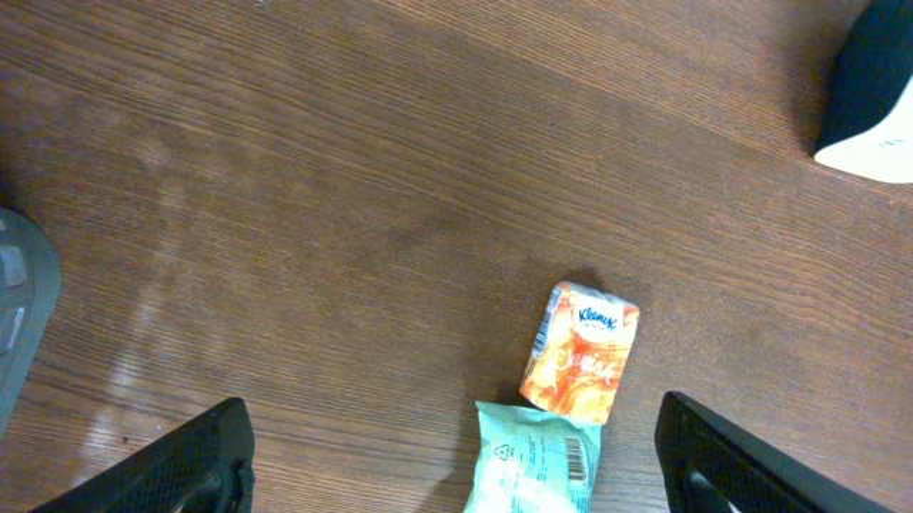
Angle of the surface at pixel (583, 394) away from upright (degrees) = 79 degrees
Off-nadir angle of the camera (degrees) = 10 degrees
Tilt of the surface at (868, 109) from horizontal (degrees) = 78 degrees
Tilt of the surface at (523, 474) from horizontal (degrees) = 9 degrees
